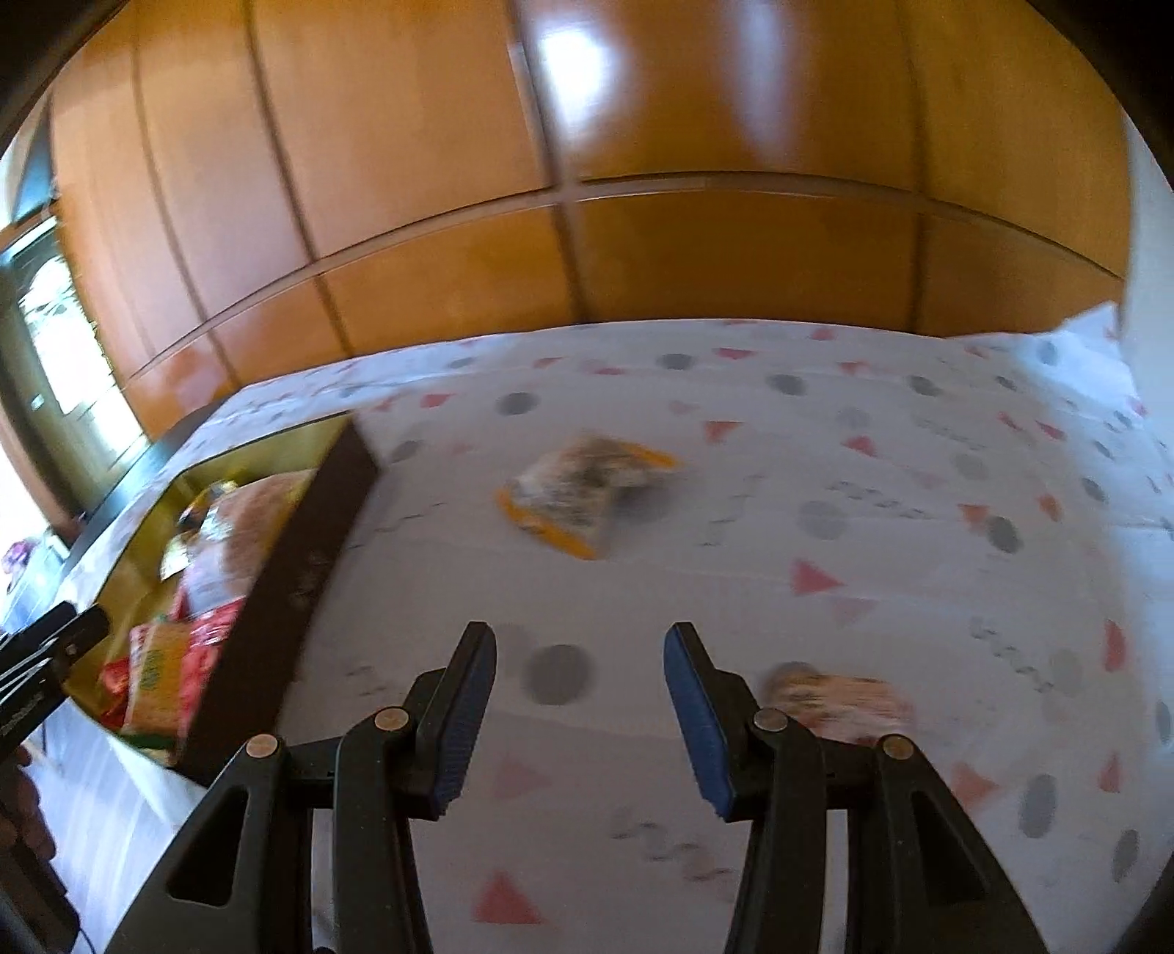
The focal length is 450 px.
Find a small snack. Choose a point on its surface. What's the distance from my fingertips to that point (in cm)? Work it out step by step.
Where the fingertips would meet: pixel (582, 638), depth ≈ 12.9 cm
Small snack: pixel (564, 494), depth ≈ 23.2 cm
Ahead = object depth - fingertip depth = 23.2 - 12.9 = 10.3 cm
Right of the fingertips ≈ -0.8 cm
Down from the fingertips ≈ -4.6 cm
Straight-line distance = sqrt(ahead^2 + right^2 + down^2) = sqrt(10.3^2 + (-0.8)^2 + (-4.6)^2) = 11.3 cm
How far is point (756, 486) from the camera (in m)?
0.252
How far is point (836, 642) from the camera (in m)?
0.173
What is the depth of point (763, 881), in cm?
3.9
